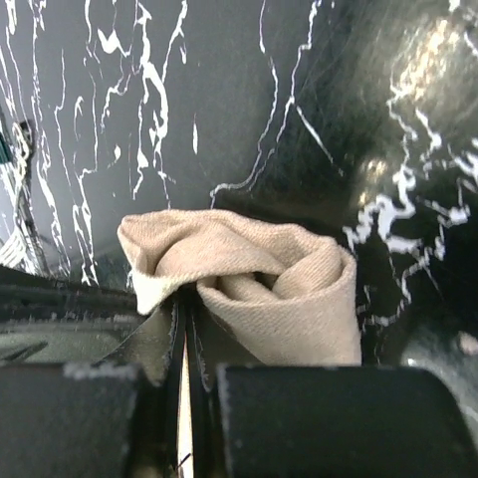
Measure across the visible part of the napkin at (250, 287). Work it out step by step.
Actual size ≈ 7.0 cm
Endpoints: (130, 263), (354, 309)
Size in pixels = √((354 - 130)² + (309 - 263)²) = 229 px
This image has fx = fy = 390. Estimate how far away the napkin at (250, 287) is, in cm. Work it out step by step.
Distance = focal length × actual size / size in pixels = 390 × 7.0 / 229 = 11.9 cm
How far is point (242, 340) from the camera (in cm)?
10.4
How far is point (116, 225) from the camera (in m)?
0.217
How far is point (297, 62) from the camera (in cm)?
10.1
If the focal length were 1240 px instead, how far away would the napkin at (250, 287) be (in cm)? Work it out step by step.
Distance = focal length × actual size / size in pixels = 1240 × 7.0 / 229 = 37.9 cm
